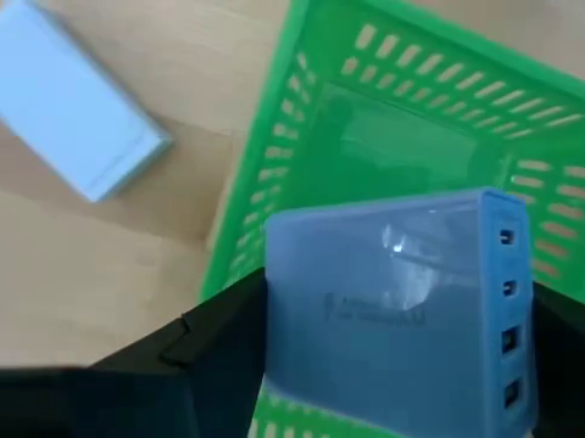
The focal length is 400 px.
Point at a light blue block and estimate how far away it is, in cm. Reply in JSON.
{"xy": [28, 72], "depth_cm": 13.1}
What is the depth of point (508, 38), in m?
0.16
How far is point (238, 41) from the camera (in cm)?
15.1
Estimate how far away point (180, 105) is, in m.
0.15
